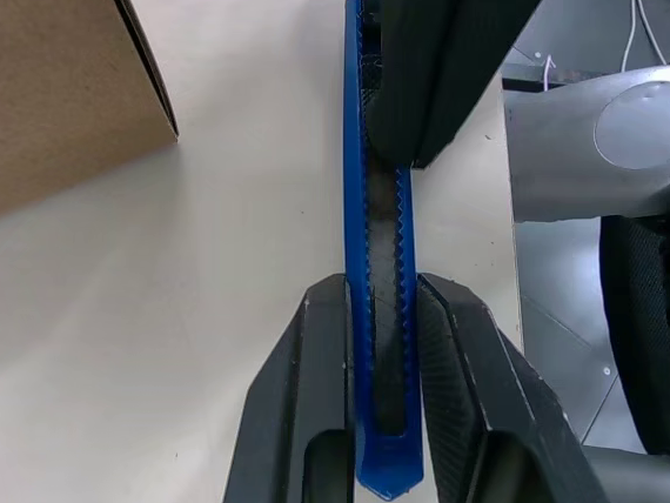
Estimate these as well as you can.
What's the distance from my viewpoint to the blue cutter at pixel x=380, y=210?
approximately 4.0 in
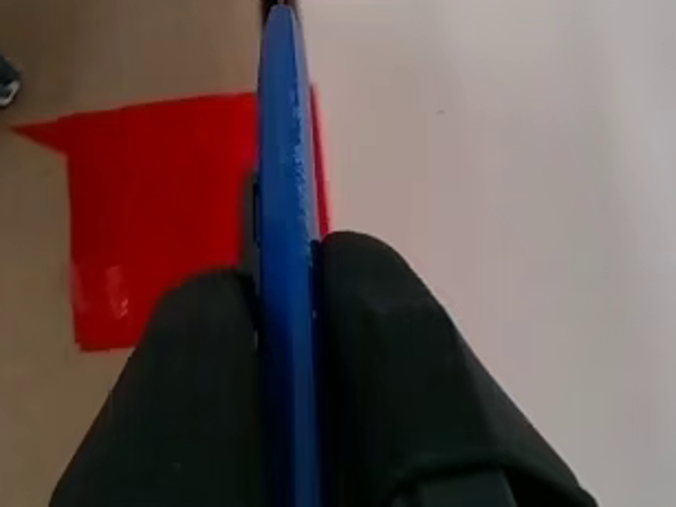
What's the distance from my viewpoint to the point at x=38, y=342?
approximately 5.3 in
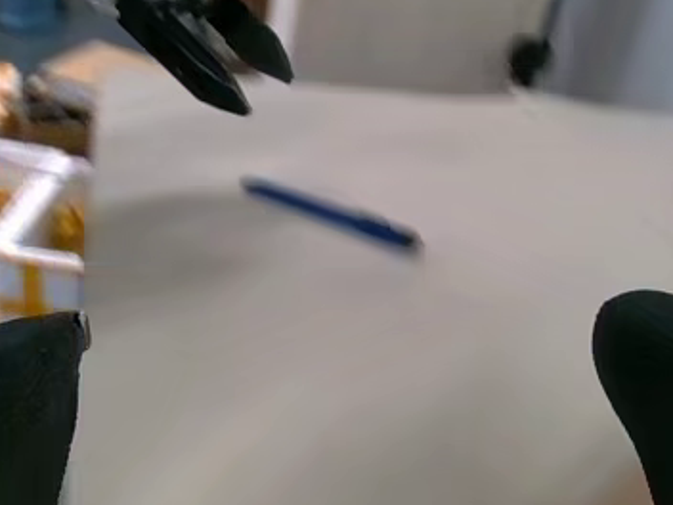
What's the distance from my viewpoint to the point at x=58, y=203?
approximately 54.3 in
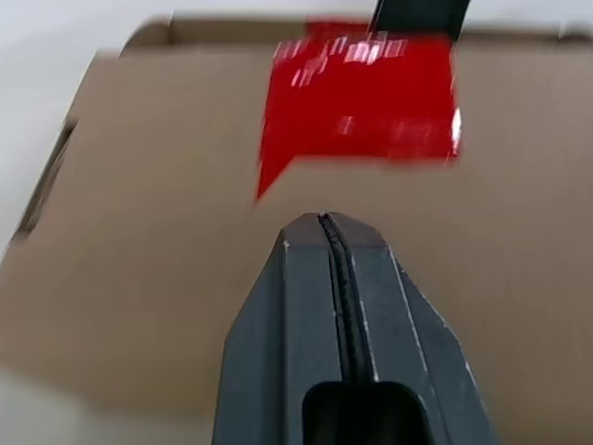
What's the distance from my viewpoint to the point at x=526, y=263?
approximately 3.9 in
